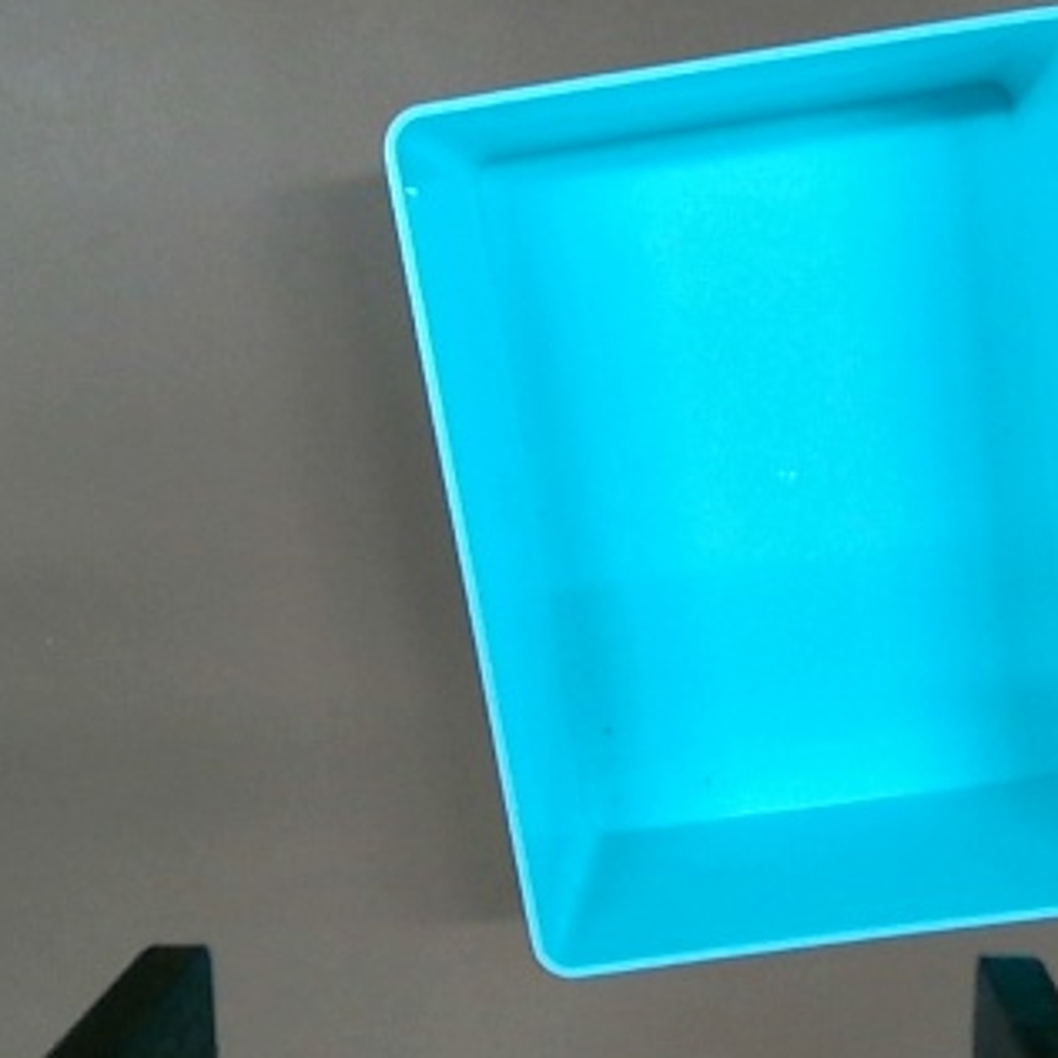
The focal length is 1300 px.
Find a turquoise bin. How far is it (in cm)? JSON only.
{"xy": [775, 336], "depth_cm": 54.2}
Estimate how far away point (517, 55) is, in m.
0.524
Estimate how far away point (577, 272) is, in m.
0.538
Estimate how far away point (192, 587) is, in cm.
56.7
